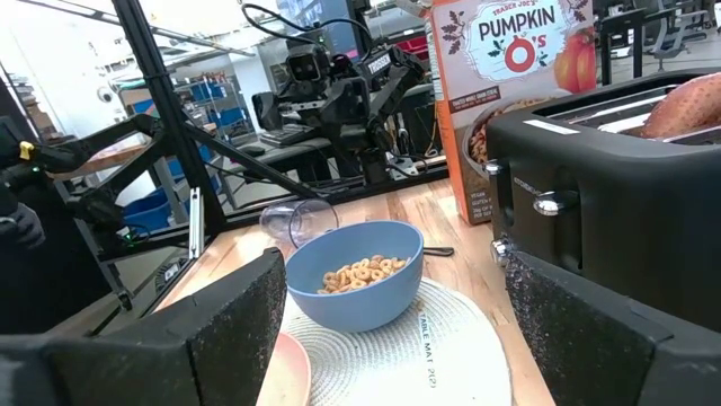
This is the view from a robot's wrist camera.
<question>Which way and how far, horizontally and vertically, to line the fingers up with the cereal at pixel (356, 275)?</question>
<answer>left by 1.7 cm, down by 15.1 cm</answer>
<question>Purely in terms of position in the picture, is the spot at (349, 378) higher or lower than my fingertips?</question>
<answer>lower</answer>
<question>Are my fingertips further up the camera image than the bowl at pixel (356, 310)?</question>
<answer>yes</answer>
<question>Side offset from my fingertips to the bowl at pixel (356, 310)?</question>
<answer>left by 1.6 cm</answer>
